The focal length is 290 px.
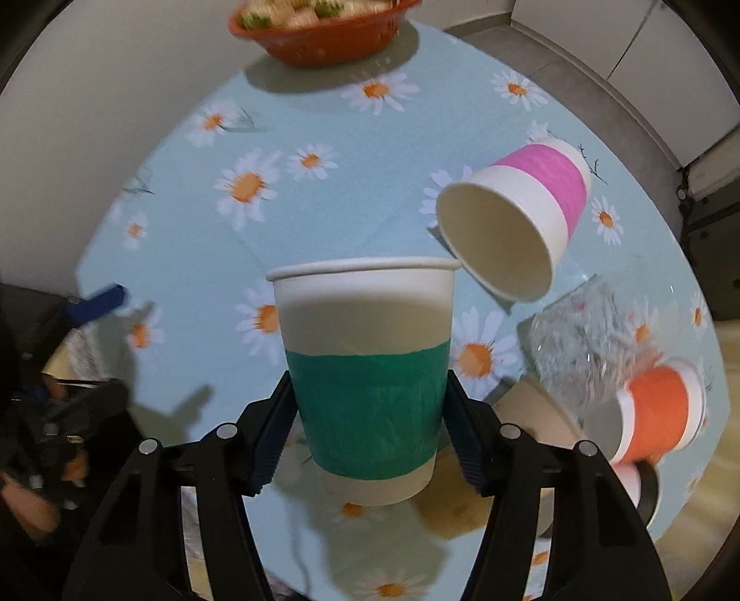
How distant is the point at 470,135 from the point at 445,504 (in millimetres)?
236

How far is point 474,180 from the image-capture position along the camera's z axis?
0.11 meters

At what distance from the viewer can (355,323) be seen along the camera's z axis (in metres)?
0.08

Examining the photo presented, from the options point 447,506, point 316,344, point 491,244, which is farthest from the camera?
point 491,244

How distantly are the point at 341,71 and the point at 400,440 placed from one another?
0.935ft

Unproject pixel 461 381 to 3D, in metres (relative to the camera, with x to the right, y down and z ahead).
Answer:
(0.057, 0.044, 0.158)

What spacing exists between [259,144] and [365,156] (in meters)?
0.09

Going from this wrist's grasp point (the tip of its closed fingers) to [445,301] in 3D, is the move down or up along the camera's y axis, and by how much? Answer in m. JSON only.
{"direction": "up", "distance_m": 0.038}

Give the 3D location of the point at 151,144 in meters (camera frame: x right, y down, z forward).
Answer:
(-0.253, -0.192, 0.219)

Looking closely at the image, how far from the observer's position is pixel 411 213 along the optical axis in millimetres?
173

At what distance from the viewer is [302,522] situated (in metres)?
0.16

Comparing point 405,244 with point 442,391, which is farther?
point 405,244

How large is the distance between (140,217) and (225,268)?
13.4cm

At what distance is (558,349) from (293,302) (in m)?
0.12

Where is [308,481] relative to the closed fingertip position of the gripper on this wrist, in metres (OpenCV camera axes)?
(-0.039, 0.079, 0.031)

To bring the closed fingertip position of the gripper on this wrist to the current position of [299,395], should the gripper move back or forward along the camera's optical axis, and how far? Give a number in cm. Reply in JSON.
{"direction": "back", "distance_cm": 3.4}

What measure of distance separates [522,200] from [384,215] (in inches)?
3.77

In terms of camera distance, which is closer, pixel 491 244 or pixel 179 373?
pixel 491 244

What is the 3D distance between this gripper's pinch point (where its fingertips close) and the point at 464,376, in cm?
6.4

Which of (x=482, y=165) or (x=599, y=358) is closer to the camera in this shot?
(x=599, y=358)

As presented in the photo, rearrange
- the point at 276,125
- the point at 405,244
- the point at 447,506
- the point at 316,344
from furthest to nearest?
1. the point at 276,125
2. the point at 405,244
3. the point at 447,506
4. the point at 316,344

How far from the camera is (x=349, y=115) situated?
0.613ft

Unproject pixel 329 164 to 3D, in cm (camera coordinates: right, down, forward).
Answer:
(-2.6, -10.2, 18.3)

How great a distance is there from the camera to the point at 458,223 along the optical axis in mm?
141

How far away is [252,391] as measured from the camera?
170mm

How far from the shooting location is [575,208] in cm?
10.6

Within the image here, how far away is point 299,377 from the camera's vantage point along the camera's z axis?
0.298ft
